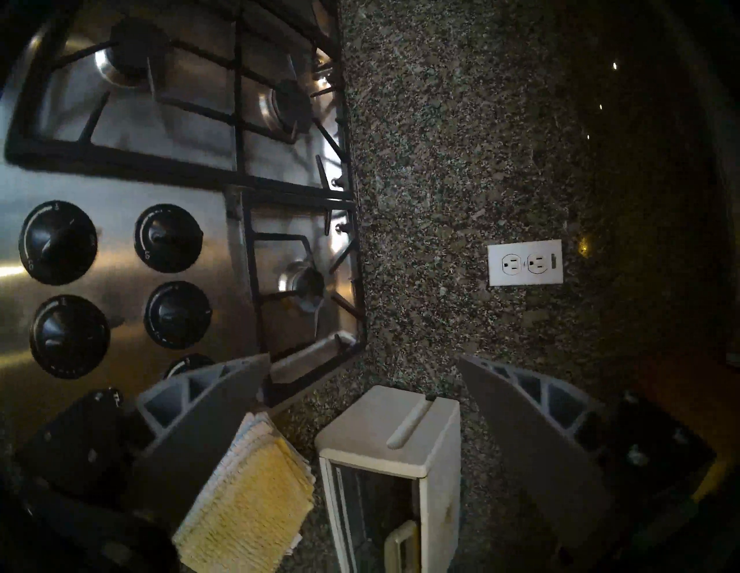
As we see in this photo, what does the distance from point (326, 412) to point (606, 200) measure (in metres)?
0.555

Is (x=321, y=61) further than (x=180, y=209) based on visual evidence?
Yes

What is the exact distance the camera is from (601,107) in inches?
13.50

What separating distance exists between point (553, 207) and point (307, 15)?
51.7cm

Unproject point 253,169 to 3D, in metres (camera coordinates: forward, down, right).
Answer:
(0.335, -0.140, -0.138)

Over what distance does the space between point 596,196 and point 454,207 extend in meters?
0.220

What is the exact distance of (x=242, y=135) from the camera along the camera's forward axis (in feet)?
1.028

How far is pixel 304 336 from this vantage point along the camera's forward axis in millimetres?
405

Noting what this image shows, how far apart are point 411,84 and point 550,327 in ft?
1.627

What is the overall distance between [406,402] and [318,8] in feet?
2.488

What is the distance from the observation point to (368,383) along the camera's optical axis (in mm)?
590

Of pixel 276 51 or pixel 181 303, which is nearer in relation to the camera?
pixel 181 303

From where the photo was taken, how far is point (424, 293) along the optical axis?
53.2 centimetres

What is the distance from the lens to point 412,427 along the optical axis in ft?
1.438

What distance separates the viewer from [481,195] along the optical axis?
0.459 metres

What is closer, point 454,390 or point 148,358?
point 148,358

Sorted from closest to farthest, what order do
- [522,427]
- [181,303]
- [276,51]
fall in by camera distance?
[522,427] < [181,303] < [276,51]

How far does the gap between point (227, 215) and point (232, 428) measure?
0.287 metres

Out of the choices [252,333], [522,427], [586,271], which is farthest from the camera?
[586,271]

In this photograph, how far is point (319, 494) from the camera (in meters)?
0.426

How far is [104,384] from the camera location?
0.659ft

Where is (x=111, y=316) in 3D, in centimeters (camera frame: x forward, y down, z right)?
(21.2, 2.8, -21.9)

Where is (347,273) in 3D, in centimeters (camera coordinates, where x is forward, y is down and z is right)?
(49.5, -1.7, -3.1)
